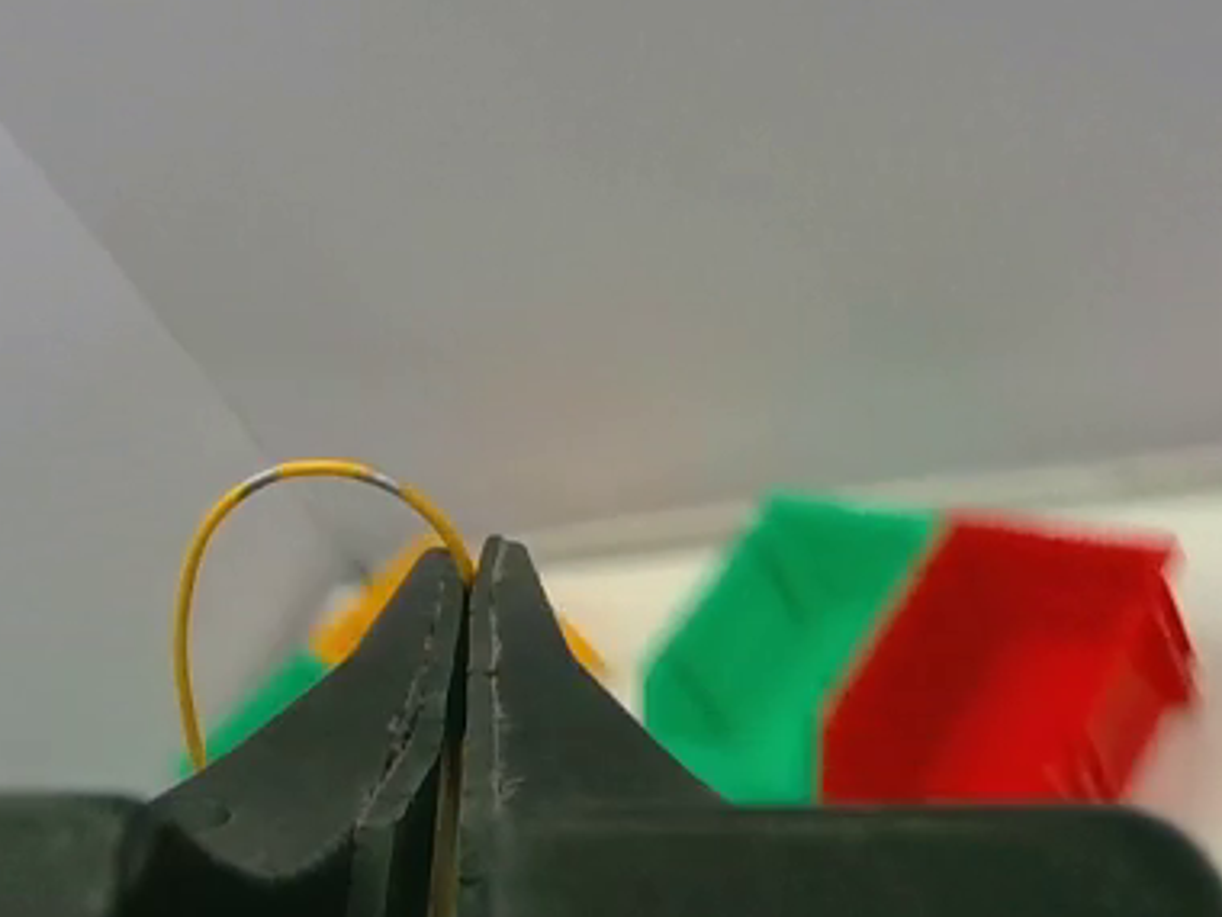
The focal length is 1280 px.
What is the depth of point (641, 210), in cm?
78.0
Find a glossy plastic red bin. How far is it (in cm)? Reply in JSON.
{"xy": [1033, 661], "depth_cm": 65.2}
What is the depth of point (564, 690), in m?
0.099
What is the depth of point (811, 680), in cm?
71.8
